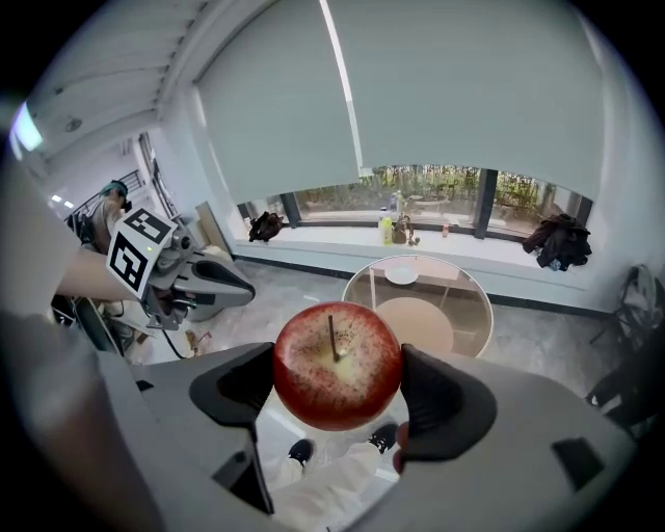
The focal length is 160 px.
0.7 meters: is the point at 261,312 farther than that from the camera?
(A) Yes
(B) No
A
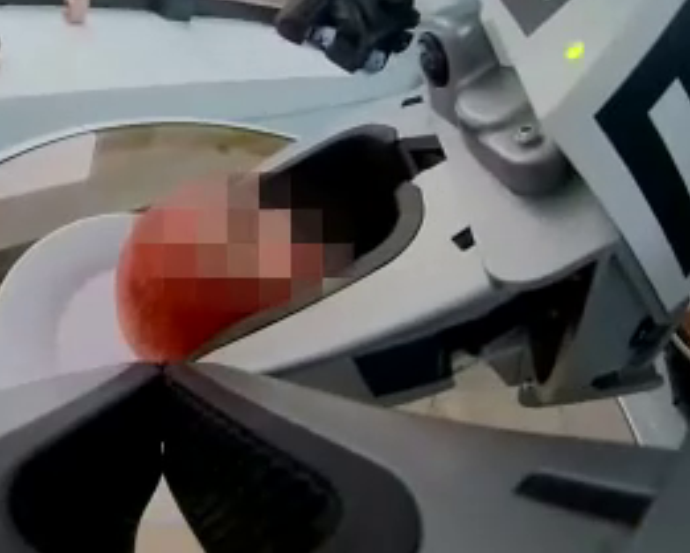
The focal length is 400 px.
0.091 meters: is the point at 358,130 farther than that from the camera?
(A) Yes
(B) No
A
